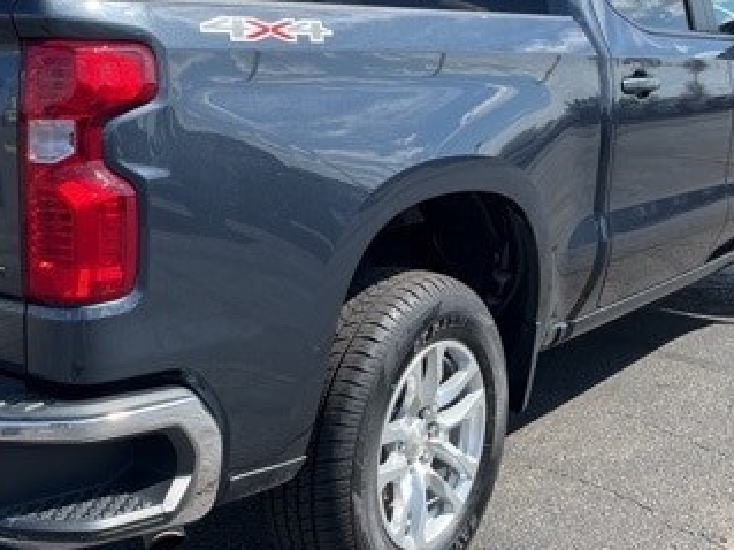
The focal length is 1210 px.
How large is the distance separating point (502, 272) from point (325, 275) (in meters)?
1.07

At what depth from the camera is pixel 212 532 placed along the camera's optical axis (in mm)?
3712

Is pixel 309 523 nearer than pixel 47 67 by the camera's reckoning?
No

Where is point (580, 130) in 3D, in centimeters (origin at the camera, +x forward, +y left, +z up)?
(379, -65, 45)

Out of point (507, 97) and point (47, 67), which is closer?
point (47, 67)

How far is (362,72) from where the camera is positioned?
9.48 ft

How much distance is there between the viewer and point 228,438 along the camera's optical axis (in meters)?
2.62

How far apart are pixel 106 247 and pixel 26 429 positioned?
15.0 inches

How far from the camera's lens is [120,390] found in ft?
7.93

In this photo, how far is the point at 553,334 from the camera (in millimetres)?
3917

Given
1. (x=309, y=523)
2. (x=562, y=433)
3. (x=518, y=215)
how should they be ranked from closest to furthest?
(x=309, y=523)
(x=518, y=215)
(x=562, y=433)

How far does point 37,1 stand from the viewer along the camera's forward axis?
87.7 inches

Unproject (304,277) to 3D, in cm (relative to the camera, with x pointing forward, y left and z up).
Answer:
(273, 14, 0)

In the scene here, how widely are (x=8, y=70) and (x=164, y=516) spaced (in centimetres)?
95

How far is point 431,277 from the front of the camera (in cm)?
322

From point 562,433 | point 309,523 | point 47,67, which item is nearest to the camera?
point 47,67

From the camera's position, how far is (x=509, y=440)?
450 cm

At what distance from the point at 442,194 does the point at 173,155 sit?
0.97 metres

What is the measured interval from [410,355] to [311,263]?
1.52 ft

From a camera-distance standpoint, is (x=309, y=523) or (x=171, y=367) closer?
(x=171, y=367)

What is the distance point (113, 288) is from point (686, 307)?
185 inches

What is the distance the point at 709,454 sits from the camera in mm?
4458

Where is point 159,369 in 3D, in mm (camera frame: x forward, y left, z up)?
(2456, 422, -193)
